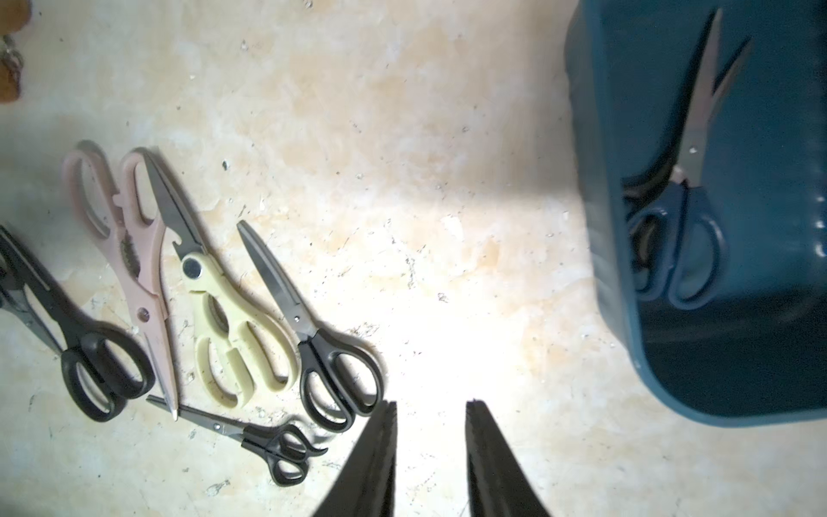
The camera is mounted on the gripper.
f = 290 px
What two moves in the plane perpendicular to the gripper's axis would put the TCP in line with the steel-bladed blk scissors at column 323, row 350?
7.9 cm left, 7.4 cm down
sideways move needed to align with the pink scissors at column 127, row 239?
24.5 cm left
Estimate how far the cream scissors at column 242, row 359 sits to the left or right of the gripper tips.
15.3 cm left
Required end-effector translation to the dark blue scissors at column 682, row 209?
15.4 cm right, 3.1 cm up, 10.6 cm forward
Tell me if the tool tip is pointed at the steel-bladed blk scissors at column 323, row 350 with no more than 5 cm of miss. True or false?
False
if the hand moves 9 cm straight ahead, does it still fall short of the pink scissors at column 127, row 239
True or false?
True
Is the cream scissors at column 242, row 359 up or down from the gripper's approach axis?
Down
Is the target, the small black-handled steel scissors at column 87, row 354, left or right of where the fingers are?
Left
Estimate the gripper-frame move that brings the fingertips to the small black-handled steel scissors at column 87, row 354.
28.1 cm left, 9.0 cm down, 11.5 cm forward
